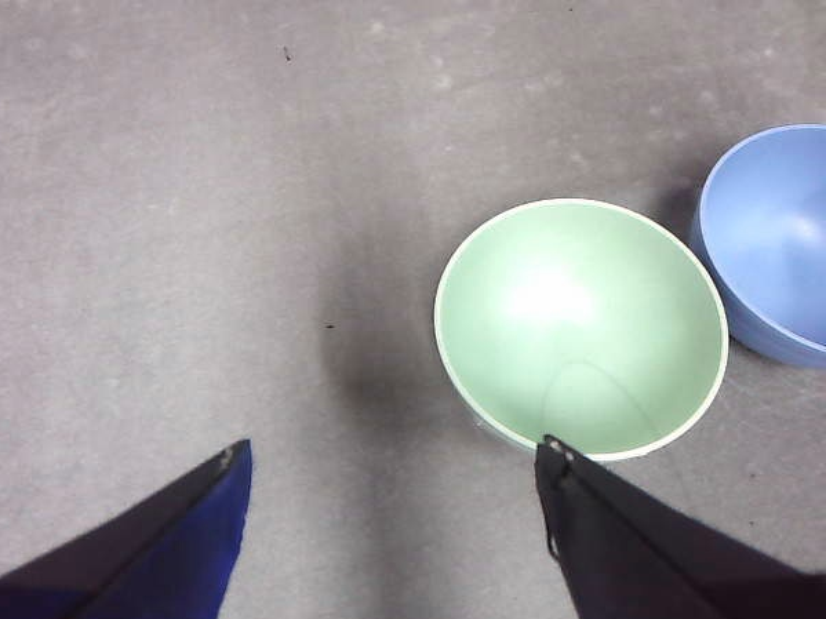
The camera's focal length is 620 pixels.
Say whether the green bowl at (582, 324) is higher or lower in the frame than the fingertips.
Higher.
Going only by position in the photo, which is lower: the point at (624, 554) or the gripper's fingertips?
The point at (624, 554).
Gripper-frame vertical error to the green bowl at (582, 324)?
Down by 6.4 cm.
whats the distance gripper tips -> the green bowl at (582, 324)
29.3 cm.
